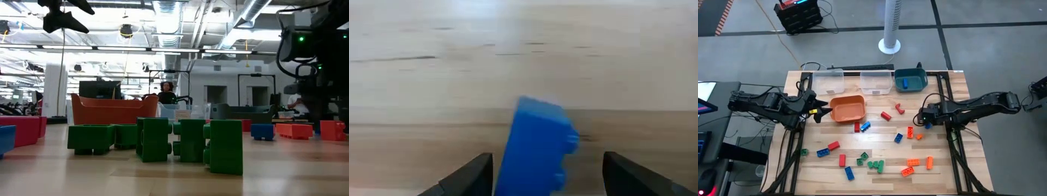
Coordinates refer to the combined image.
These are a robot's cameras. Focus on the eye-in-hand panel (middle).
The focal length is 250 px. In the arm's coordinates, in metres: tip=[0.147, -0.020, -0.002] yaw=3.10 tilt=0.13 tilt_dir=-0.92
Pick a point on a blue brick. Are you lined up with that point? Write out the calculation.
Blue brick: pixel (534, 173)
Spot straight below the gripper: (545, 163)
Error right in the picture ≈ -0.004 m
Error up in the picture ≈ 0.006 m (measured parallel to the ground, though from here the point appears below the landing spot)
Picture right, in the arm's axes = (cos(yaw), sin(yaw)) = (cos(3.10), sin(3.10)) = (-0.999, 0.042)
Picture up, in the arm's axes = (-sin(yaw), cos(yaw)) = (-0.042, -0.999)
Move = error right × picture right + error up × picture up = -0.004 × (-0.999, 0.042) + 0.006 × (-0.042, -0.999) = (0.004, -0.006) m
Goal = tip + move = (0.147, -0.020) + (0.004, -0.006) = (0.151, -0.026) m
Distance to move = √(0.004² + (-0.006)²) = 0.007 m
Lined up (within 0.02 m)? 0.007 < 0.02, so yes
